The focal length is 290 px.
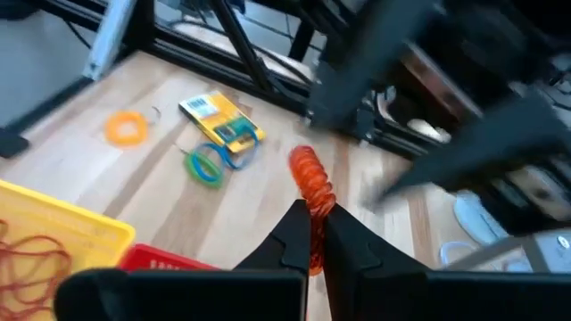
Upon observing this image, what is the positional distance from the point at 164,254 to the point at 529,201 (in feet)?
0.800

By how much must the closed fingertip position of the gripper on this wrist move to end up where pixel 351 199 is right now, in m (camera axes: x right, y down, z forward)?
(0.083, 0.036, 0.308)

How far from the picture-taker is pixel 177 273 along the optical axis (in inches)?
1.38

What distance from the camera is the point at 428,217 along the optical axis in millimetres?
444

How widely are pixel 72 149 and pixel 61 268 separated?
5.55 inches

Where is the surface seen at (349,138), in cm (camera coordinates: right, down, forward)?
(11.2, -4.0, 51.0)

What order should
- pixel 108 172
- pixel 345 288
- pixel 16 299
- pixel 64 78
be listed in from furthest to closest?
pixel 64 78 > pixel 108 172 > pixel 16 299 > pixel 345 288

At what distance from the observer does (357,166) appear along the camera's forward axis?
1.539 feet

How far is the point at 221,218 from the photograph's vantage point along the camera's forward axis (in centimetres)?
33.1

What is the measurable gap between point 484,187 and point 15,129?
0.442 meters

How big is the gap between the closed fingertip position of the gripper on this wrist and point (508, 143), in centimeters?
7.9

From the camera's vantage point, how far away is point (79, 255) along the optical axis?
258 millimetres

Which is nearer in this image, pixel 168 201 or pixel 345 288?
pixel 345 288

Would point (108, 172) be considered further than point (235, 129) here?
No

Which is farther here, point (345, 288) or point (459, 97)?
point (459, 97)

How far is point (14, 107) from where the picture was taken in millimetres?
338

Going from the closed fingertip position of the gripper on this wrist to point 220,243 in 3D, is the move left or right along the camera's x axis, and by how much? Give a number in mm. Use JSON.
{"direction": "left", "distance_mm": 80}

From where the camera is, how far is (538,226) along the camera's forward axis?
145mm

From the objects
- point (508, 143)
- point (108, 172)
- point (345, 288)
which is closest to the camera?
point (345, 288)

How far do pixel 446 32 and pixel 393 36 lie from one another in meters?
0.037

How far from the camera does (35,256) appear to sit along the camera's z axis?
0.811 ft

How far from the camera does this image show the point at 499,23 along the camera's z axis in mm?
122

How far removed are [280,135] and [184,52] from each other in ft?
0.743

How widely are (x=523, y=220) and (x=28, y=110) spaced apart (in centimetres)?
48.0

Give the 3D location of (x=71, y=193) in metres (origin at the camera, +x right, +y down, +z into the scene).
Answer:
(-0.219, 0.033, 0.295)

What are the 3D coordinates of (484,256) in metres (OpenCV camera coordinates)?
(0.194, 0.093, 0.282)

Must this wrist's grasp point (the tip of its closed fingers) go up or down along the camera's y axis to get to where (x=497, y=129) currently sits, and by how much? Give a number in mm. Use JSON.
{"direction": "up", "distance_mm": 31}
